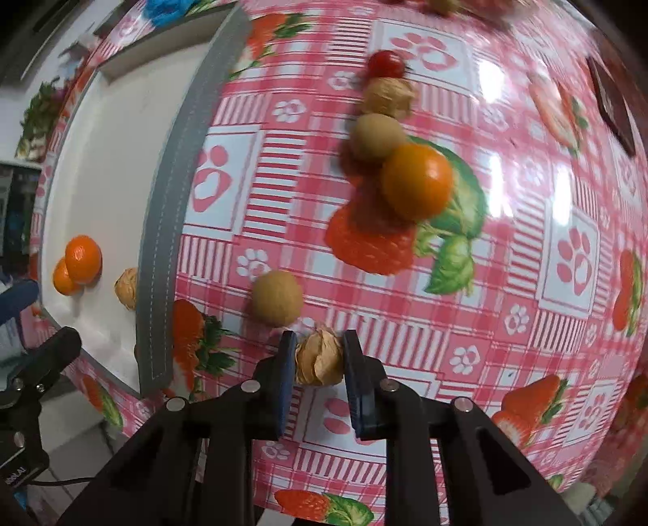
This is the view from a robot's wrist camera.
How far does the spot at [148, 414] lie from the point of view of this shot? 18cm
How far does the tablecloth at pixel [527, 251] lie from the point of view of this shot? 12cm
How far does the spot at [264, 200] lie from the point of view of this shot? 15cm
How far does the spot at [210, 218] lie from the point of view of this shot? 16cm
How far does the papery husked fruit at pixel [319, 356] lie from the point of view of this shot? 11cm
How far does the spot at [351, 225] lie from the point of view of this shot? 14cm
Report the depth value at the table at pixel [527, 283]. 13cm
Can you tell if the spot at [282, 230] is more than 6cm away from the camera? yes
